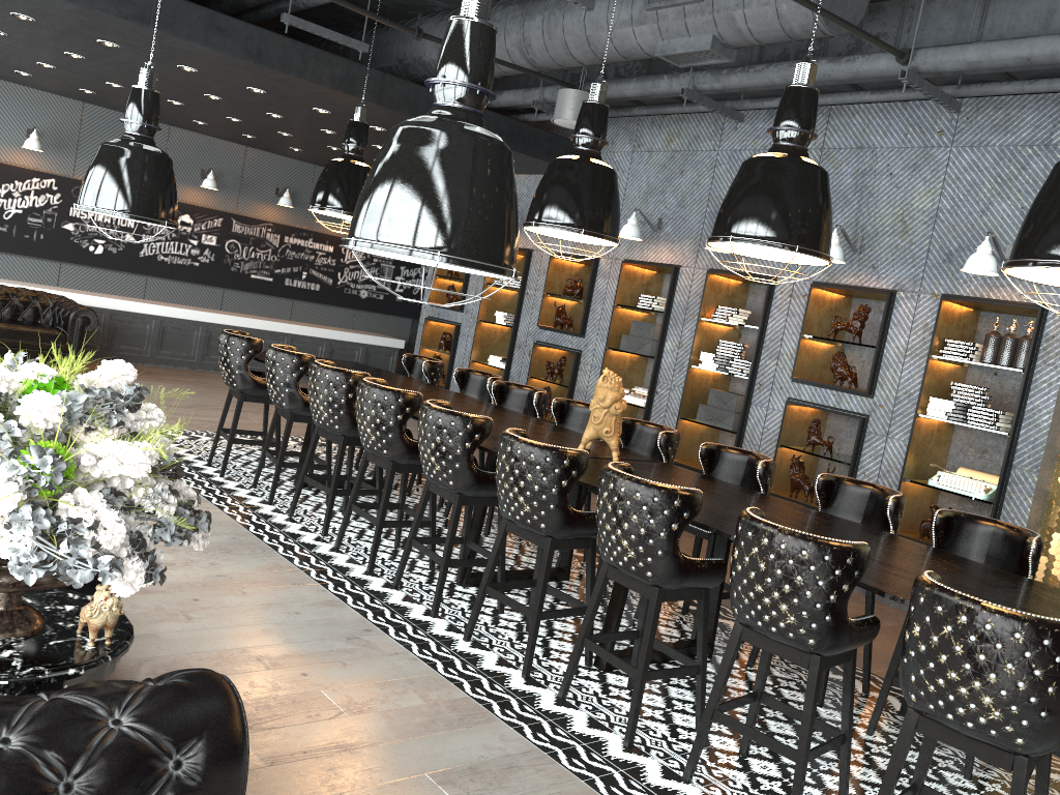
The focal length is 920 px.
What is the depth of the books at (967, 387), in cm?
673.2
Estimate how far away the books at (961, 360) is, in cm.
678.8
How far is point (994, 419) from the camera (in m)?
6.605
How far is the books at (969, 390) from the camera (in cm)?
673.1
